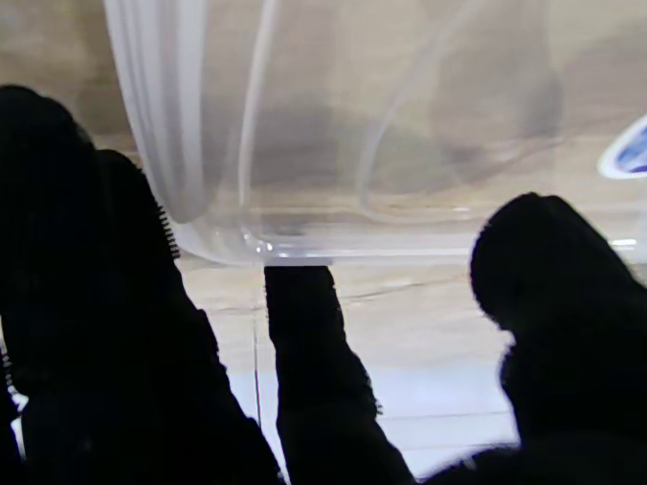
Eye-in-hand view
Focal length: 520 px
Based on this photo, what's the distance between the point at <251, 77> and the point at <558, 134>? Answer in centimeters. That's roughly 6.6 centimeters.
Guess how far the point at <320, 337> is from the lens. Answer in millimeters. Around 123 millimeters.
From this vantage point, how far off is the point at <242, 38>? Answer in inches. Somewhere near 2.9 inches.
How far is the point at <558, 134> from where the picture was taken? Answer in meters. I'd estimate 0.115 meters.
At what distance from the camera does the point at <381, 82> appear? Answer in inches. 3.5 inches.
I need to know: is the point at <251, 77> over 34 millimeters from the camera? Yes.
